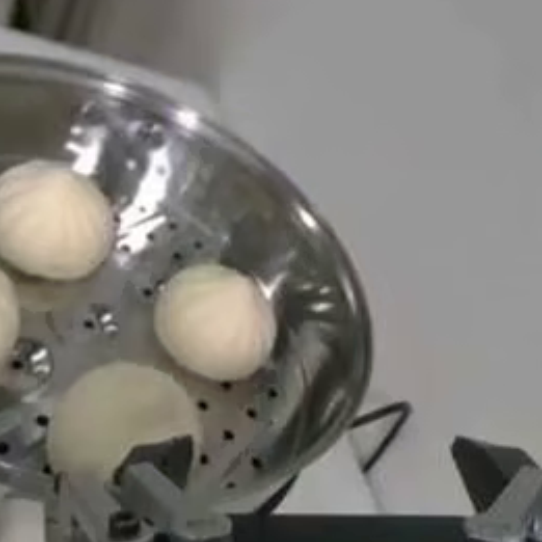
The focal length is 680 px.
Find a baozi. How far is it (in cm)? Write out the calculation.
Location: (48, 219)
Edges: (19, 271), (77, 173)
Size in the image = sqrt((77 - 19)**2 + (271 - 173)**2) = 114 px
True size ~ 6.6 cm
Distance = focal length * true size / size in the image = 680 * 6.6 / 114 = 39.4 cm
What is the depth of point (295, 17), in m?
0.82
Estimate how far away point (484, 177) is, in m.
0.53
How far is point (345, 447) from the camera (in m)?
0.63
